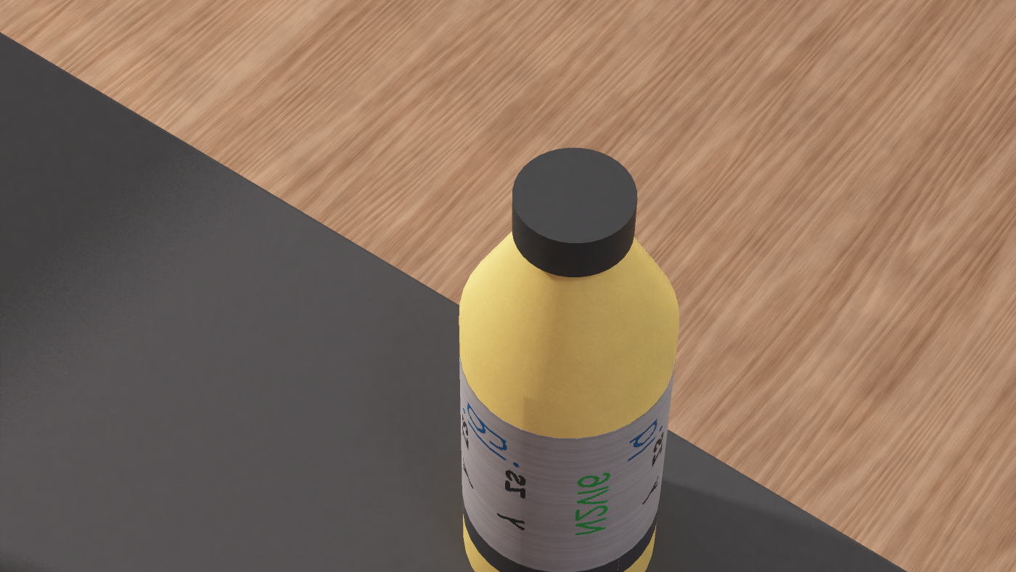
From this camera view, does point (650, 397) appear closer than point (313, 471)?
Yes

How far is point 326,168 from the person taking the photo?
1951 mm

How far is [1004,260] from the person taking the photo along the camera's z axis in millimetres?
1889

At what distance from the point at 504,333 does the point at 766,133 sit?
4.839 feet

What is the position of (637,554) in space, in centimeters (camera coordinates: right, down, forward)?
(3.7, 7.6, 61.0)

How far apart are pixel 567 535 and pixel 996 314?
1.334 meters

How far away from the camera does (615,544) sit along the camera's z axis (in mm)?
594

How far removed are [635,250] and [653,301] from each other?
0.57 inches

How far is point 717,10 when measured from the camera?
81.78 inches

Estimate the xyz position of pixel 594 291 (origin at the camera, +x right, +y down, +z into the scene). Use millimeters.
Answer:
(21, 1, 521)

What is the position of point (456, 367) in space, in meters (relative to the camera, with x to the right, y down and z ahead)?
(-0.016, 0.026, 0.672)

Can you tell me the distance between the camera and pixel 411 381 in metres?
0.669

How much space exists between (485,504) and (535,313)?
0.084m

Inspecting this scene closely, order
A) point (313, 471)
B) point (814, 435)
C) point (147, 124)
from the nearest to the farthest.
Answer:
point (313, 471)
point (147, 124)
point (814, 435)

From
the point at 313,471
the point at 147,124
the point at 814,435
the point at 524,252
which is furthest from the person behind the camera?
the point at 814,435

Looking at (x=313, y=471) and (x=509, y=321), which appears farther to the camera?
(x=313, y=471)

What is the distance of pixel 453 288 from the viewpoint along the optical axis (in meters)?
1.867

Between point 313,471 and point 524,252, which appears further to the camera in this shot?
point 313,471

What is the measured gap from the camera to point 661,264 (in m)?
1.884

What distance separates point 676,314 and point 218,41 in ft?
5.089

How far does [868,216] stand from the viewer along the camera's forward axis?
1.919 meters

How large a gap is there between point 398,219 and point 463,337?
4.504ft

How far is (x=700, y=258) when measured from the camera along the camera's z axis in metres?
1.889
